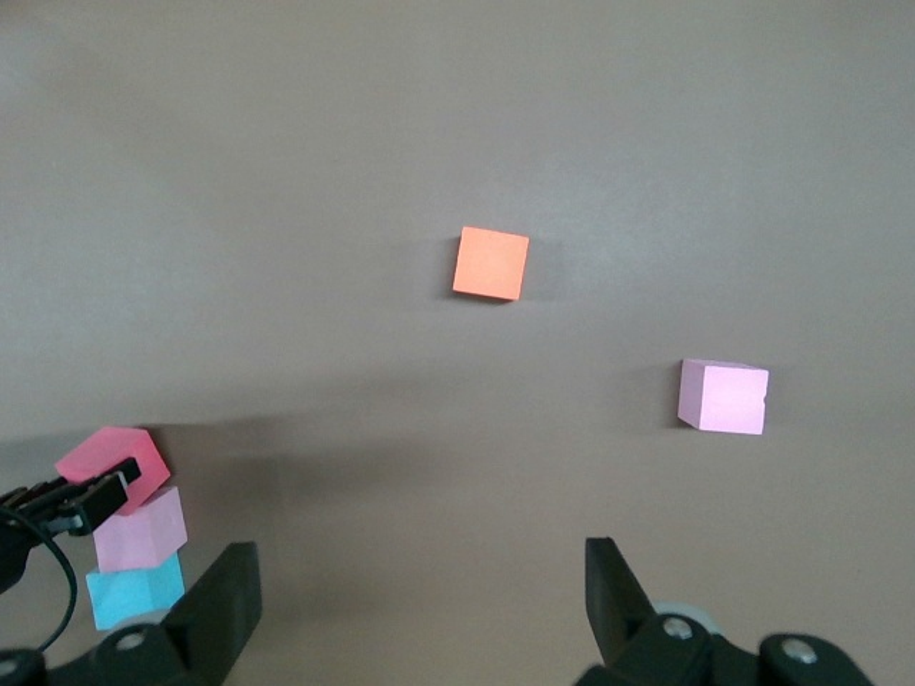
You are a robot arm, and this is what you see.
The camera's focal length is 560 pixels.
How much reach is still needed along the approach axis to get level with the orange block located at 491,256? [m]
0.360
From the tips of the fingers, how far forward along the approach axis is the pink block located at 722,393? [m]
0.347
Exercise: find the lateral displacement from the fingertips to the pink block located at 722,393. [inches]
right: 10.2
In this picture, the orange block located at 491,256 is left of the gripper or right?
right
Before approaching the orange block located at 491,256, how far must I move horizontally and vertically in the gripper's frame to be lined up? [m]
right: 0.042, up: 0.101
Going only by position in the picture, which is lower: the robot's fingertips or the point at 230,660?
the point at 230,660
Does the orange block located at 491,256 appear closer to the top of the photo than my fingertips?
yes
